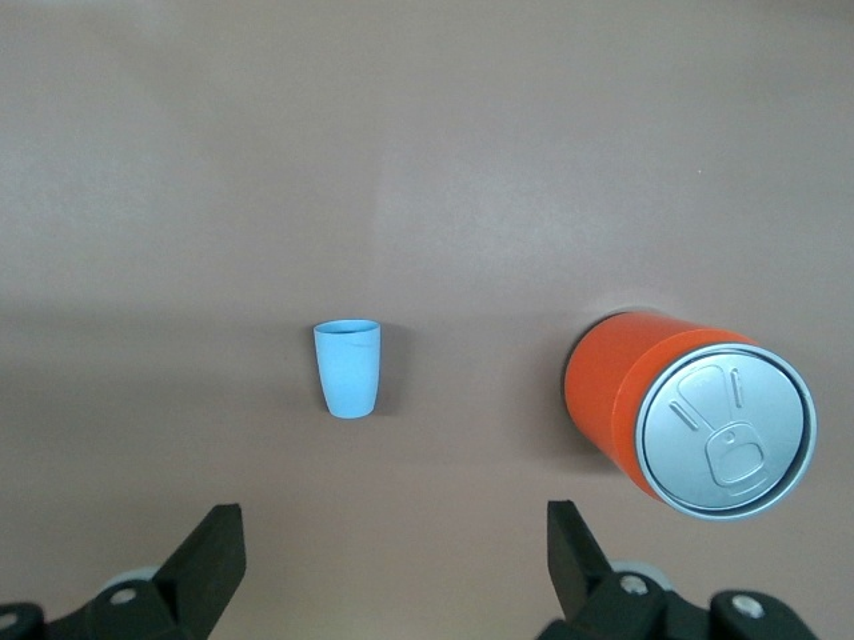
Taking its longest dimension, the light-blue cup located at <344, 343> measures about 12.0 cm.
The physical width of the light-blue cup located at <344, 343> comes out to 6.9 cm.
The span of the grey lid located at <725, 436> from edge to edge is 16.3 cm.
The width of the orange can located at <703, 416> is 16.7 cm.
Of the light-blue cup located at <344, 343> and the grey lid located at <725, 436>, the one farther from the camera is the light-blue cup.
